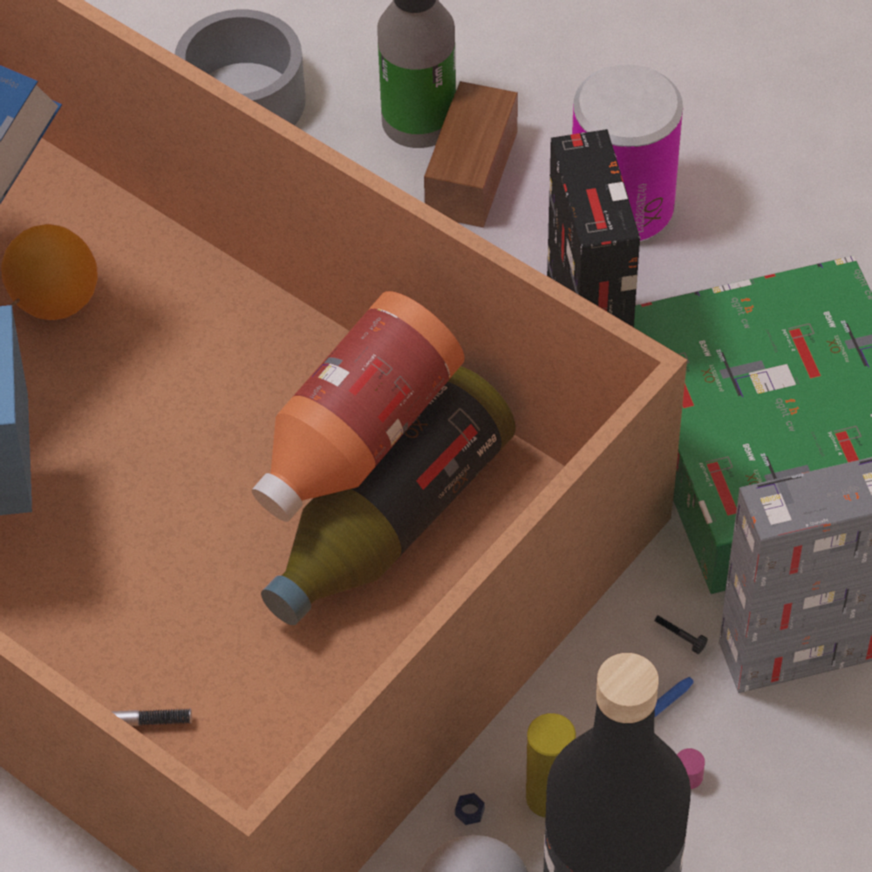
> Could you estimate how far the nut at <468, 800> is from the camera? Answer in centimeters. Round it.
Approximately 159 cm.
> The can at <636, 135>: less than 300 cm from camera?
Yep.
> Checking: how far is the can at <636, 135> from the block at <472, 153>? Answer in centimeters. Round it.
Approximately 14 cm.
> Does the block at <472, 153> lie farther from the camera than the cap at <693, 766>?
Yep.
